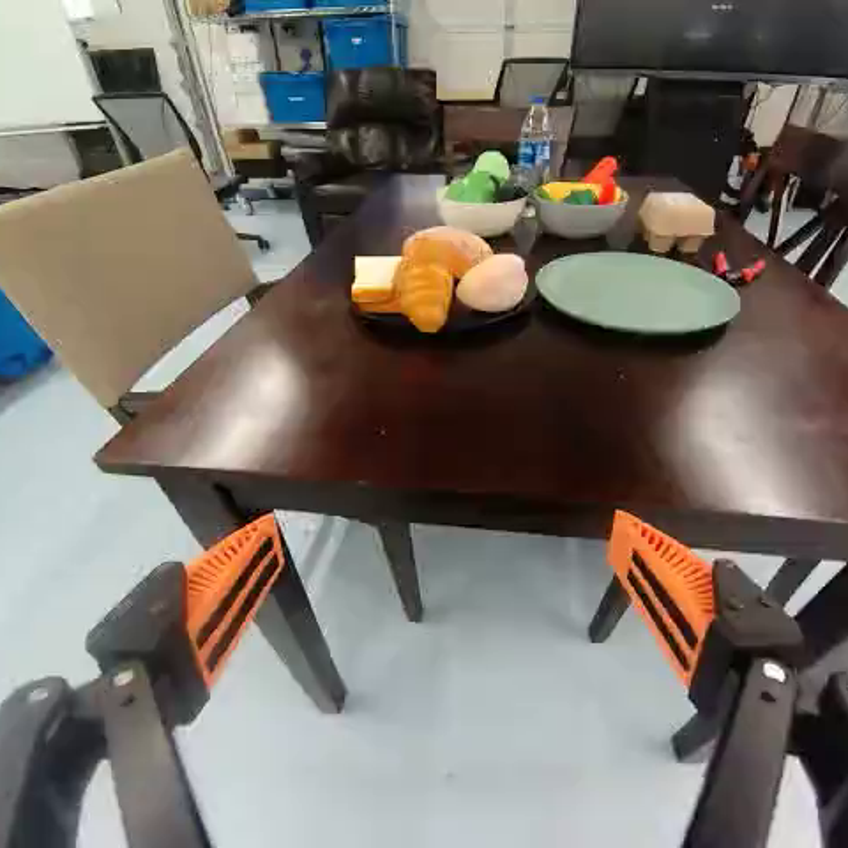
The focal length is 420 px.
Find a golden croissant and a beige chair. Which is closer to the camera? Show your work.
Golden croissant: at (426, 299), depth ~ 45.7 cm
Beige chair: at (112, 265), depth ~ 60.1 cm
Comparison: 45.7 < 60.1
Closer to the camera: golden croissant
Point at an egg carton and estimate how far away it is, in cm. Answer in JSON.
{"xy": [677, 223], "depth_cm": 68.0}
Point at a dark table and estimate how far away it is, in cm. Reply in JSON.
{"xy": [394, 414], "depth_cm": 38.8}
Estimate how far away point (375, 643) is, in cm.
95.6
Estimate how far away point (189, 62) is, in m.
3.28
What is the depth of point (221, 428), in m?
0.37
